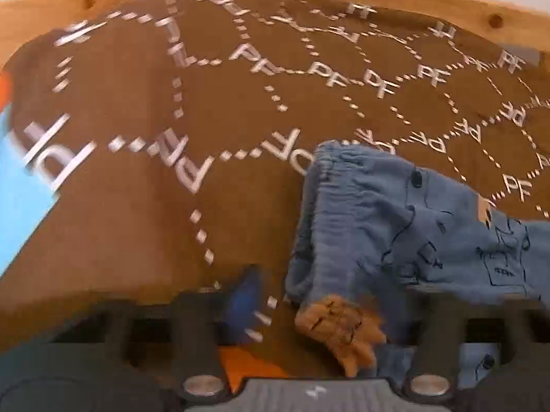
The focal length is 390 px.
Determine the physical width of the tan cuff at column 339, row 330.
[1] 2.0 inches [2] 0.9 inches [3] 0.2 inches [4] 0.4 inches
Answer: 2
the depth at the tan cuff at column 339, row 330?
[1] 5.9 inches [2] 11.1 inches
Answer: 1
